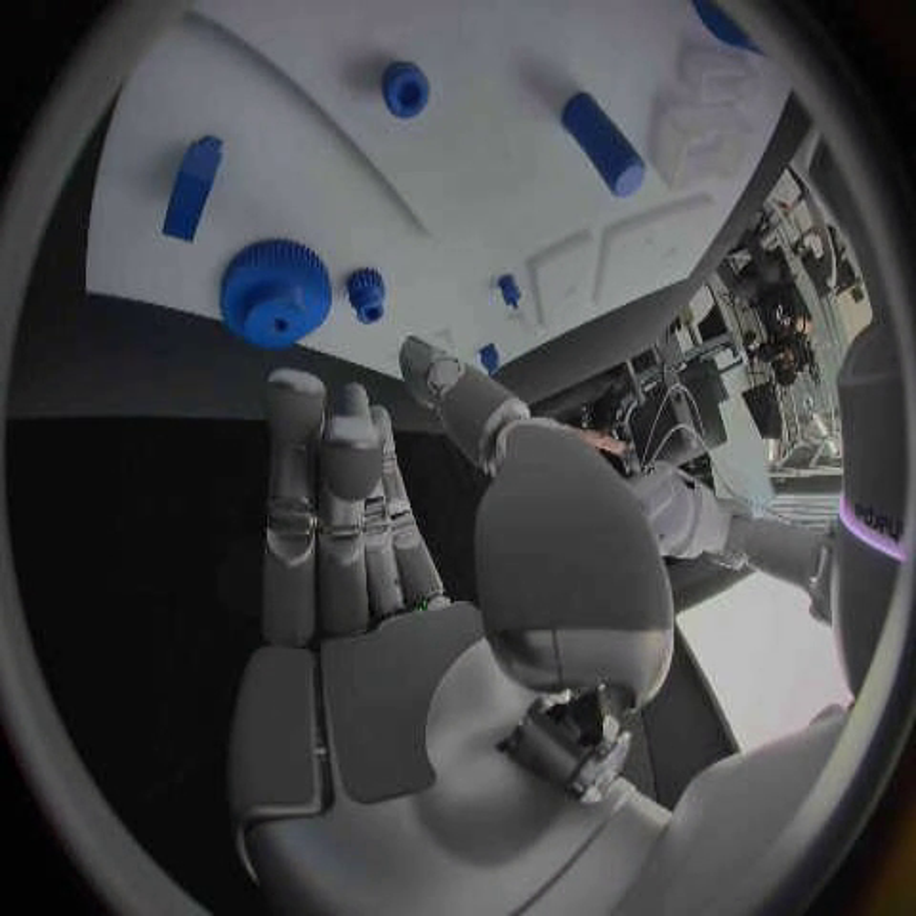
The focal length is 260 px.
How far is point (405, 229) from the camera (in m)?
0.115
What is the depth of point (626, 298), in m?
0.255
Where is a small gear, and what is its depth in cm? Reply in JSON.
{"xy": [365, 291], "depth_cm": 12.5}
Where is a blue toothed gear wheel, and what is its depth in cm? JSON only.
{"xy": [275, 291], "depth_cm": 9.3}
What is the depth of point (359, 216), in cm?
9.7
